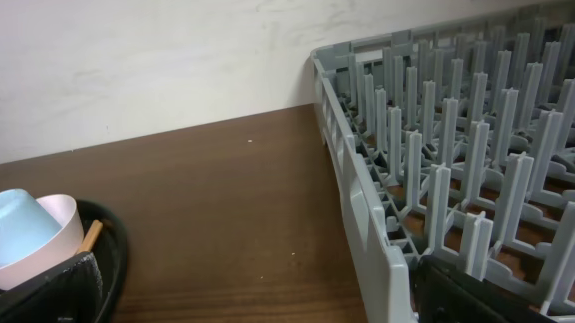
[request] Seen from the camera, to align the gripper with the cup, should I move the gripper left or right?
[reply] left
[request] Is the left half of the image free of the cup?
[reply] no
